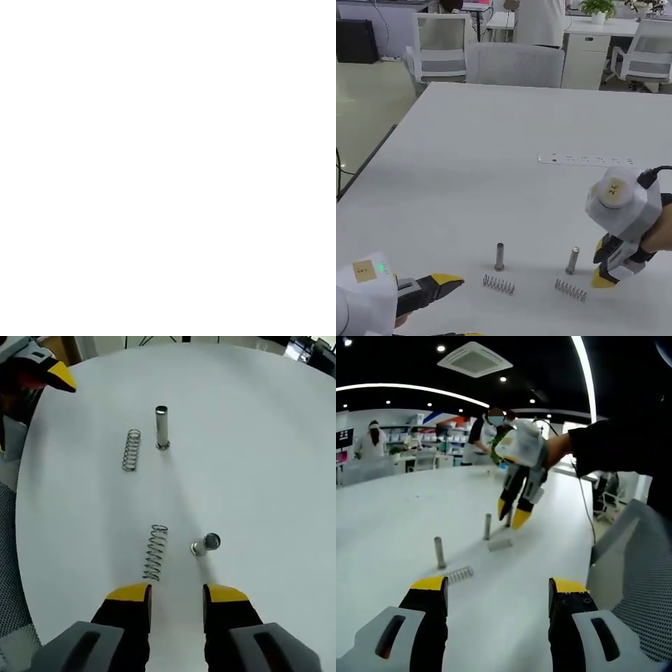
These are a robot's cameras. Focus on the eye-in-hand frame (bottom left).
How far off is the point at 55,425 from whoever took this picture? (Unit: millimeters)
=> ~226 millimeters.
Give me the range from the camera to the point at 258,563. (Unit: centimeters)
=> ~15.9 centimeters.
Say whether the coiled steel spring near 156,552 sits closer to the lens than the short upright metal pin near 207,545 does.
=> Nope.
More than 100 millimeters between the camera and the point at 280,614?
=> Yep.
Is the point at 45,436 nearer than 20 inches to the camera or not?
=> Yep.
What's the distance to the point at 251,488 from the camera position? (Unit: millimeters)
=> ~186 millimeters.
